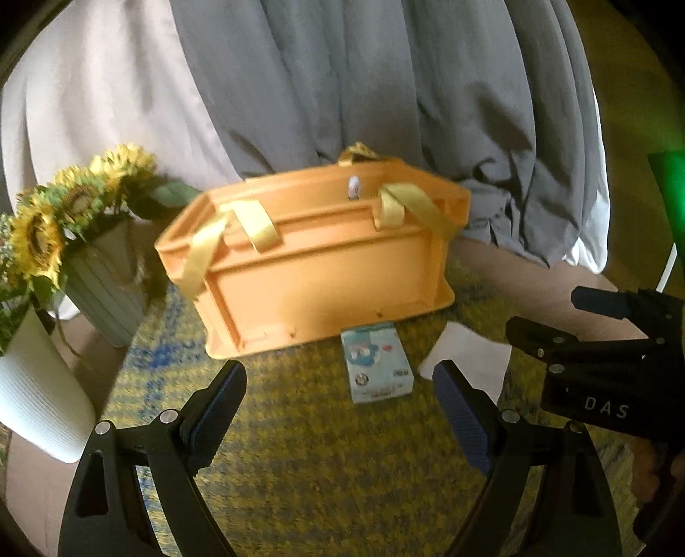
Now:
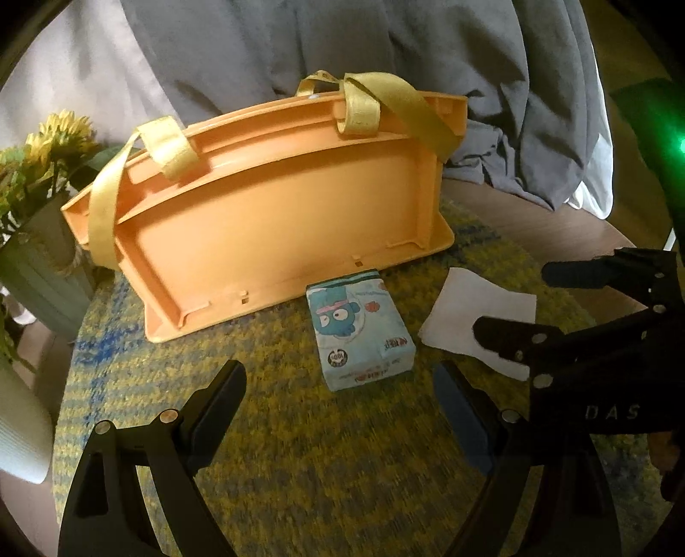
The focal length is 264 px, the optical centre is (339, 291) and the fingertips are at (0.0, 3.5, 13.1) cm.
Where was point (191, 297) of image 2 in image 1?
[250, 328]
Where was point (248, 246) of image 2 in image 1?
[302, 297]
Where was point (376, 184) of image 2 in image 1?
[398, 259]
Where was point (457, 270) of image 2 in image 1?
[453, 324]
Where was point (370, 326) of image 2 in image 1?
[384, 361]
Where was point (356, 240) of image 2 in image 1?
[380, 298]
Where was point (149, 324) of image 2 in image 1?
[212, 344]
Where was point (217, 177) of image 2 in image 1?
[290, 251]
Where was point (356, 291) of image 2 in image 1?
[376, 336]
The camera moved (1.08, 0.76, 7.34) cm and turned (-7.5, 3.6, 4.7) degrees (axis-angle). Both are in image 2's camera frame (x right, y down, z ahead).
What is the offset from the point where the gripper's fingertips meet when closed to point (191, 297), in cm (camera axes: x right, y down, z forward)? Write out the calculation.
Same point in image 1: (250, 328)
Lens distortion: too large to triangulate
Depth by eye: about 18.1 cm
Right of the camera: about -11.4 cm
Down from the camera: about 0.5 cm
From the fingertips = (right, down, depth) - fingertips = (-11.4, 0.5, 18.1) - (0.0, 3.5, 13.1) = (-11.4, -3.0, 5.0) cm
If I closed now, would that point be between the fingertips? no
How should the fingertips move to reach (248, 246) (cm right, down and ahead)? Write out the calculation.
Same point in image 1: (302, 297)
Lens distortion: too large to triangulate
Depth by eye: about 17.1 cm
Right of the camera: about -6.2 cm
Down from the camera: about -3.1 cm
From the fingertips = (right, down, depth) - fingertips = (-6.2, -3.1, 17.1) - (0.0, 3.5, 13.1) = (-6.2, -6.6, 4.0) cm
If I closed now, would that point be between the fingertips? no
